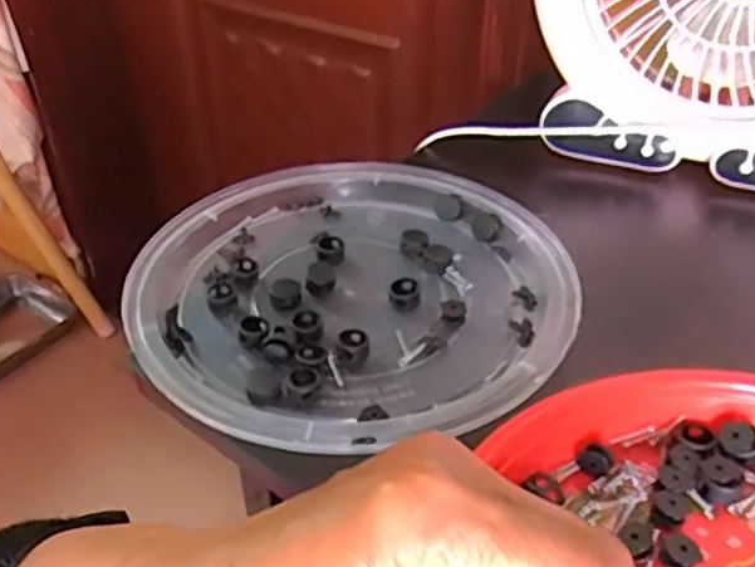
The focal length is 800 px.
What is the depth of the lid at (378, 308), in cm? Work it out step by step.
Endpoints: (121, 308), (581, 308)
Actual size ~ 25.3 cm
Size in pixels = 581 - 121 = 460 px
Distance from the camera = focal length * actual size / size in pixels = 800 * 25.3 / 460 = 44.0 cm
